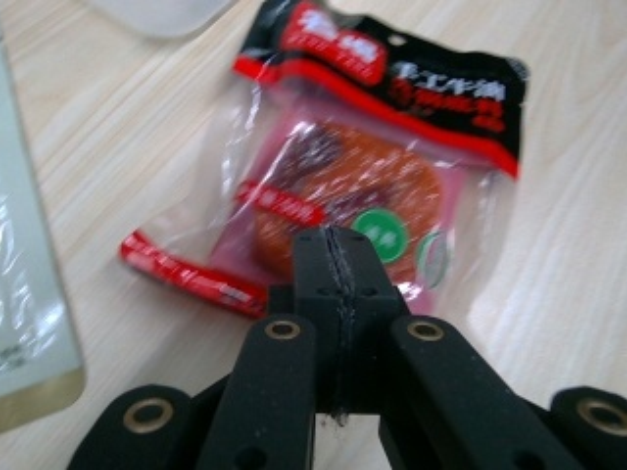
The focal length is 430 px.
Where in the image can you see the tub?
(159, 10)

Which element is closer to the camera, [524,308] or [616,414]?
[616,414]

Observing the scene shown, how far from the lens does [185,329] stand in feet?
0.44

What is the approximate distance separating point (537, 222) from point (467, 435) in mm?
138

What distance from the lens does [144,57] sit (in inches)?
6.74

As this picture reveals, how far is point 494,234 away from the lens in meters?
0.16

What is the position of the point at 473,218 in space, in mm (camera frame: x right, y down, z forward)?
(60, -6, 163)

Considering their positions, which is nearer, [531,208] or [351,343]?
[351,343]

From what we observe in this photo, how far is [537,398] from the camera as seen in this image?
0.14m

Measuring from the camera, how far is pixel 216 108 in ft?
0.55

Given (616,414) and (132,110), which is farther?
(132,110)

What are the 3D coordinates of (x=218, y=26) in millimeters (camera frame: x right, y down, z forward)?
(-42, -91, 183)

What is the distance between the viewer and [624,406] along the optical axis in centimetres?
5.9

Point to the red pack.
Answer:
[365,155]

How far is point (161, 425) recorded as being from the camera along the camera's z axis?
0.05m

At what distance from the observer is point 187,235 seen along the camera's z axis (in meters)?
0.14

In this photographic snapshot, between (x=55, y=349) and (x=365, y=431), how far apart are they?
96 mm

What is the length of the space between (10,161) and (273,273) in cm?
10.3

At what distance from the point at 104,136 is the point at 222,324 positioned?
3.32 inches
